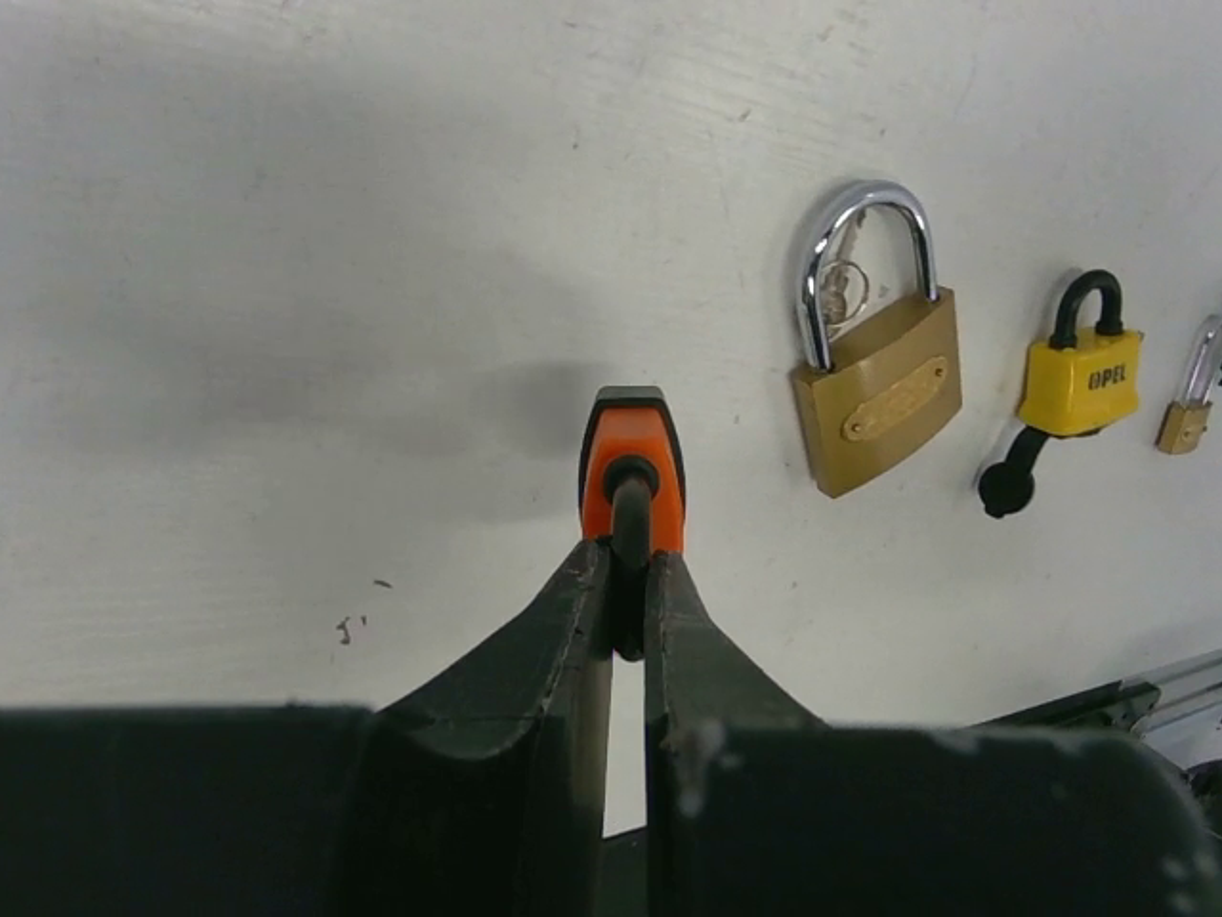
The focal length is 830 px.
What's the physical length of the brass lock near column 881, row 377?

9.9 centimeters

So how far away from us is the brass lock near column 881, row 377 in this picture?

27.3 centimeters

